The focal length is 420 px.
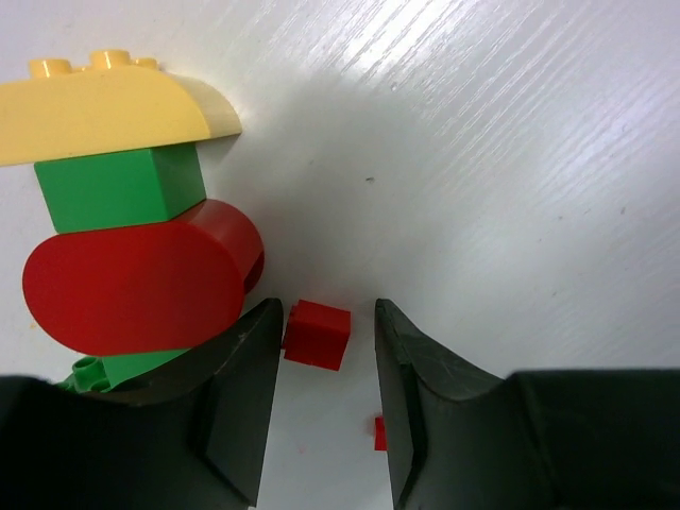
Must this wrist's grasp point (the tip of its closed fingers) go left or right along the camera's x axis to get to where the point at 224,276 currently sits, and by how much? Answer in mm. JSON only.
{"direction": "left", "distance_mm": 25}

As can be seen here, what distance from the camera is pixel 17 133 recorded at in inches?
3.81

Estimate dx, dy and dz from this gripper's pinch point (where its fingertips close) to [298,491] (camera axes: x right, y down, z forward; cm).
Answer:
(-1.3, 8.2, 2.7)

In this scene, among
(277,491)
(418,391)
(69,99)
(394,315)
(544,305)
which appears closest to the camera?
(418,391)

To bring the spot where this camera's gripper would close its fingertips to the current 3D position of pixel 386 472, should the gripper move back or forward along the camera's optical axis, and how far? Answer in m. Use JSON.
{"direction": "forward", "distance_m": 0.022}

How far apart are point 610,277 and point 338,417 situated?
111mm

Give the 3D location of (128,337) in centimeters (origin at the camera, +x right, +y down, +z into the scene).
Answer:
(-5.9, 2.1, 11.4)

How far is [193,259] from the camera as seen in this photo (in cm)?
10.7

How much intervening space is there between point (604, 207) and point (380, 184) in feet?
0.240

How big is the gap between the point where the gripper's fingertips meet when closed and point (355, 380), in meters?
0.032

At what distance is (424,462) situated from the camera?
60 millimetres

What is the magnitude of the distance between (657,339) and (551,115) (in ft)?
0.304

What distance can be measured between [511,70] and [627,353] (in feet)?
0.362

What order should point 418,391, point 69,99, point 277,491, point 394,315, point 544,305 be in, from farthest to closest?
point 277,491, point 544,305, point 394,315, point 69,99, point 418,391

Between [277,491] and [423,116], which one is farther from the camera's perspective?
[277,491]

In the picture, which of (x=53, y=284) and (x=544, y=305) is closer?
(x=53, y=284)

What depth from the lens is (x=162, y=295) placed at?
0.110m

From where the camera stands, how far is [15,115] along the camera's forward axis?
0.315 feet

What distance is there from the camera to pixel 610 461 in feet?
0.097

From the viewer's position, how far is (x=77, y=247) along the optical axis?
105mm

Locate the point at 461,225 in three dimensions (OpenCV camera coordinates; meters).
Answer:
(0.039, -0.011, 0.136)

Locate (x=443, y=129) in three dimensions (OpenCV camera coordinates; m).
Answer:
(0.031, -0.040, 0.126)

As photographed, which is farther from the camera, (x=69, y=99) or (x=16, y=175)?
(x=16, y=175)

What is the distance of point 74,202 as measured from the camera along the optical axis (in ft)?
0.334

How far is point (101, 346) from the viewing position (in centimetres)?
11.5

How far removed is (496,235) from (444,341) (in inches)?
1.67

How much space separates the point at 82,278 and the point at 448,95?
114mm
